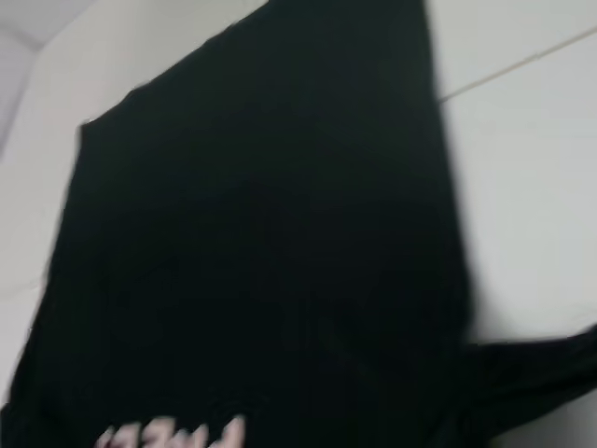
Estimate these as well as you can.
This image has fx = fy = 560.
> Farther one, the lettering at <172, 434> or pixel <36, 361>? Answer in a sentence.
Pixel <36, 361> is further.
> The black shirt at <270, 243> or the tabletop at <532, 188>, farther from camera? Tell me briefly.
the black shirt
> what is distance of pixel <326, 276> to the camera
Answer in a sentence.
Its depth is about 39.5 cm.
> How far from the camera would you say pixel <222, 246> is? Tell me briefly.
Looks like 48.2 cm.
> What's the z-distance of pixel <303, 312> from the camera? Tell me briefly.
39.3 cm.
